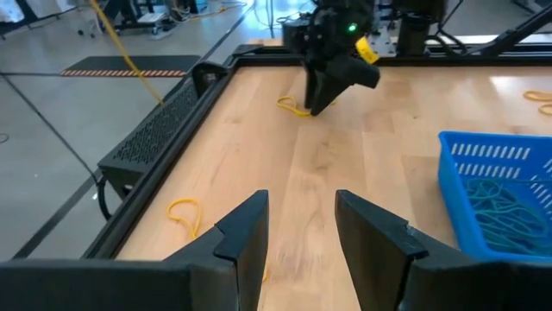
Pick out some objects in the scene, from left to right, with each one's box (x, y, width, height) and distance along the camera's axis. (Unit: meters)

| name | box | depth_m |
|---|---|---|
| black floor mat | [60, 55, 140, 23] | 2.904 |
| blue plastic basket | [438, 131, 114, 131] | 0.310 |

